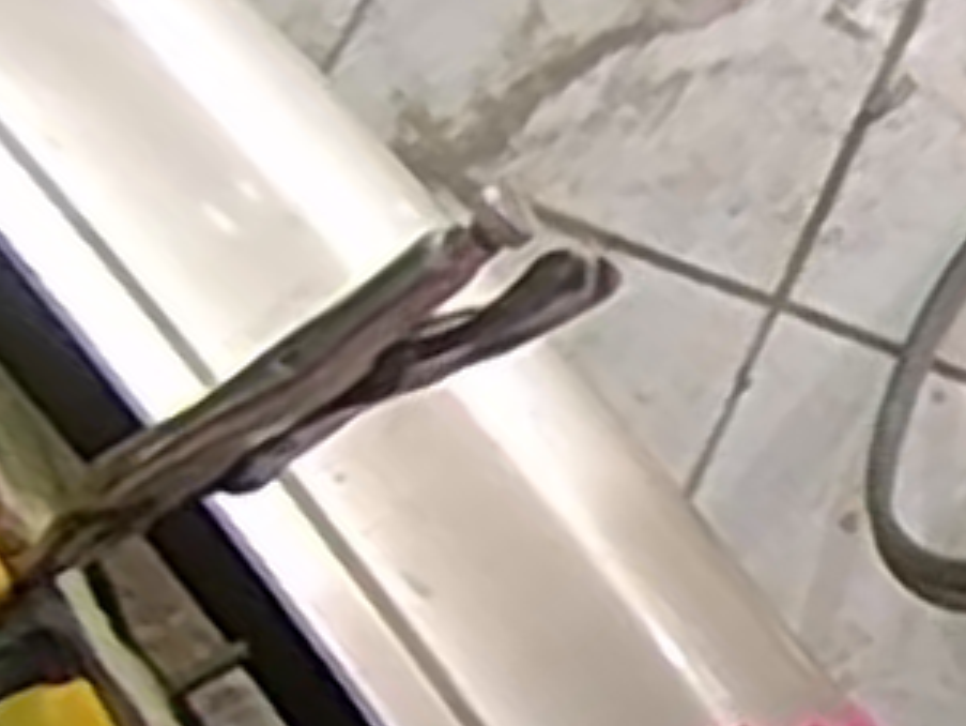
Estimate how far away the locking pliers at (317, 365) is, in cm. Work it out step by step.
Opposite edges: (16, 578), (607, 258)
Real size parallel to the image plane ≈ 13.5 cm
Apparent size = √((607 - 16)² + (578 - 258)²) = 672 px
Focal length ≈ 2230 px
Depth = focal length × real size / apparent size = 2230 × 13.5 / 672 = 44.8 cm
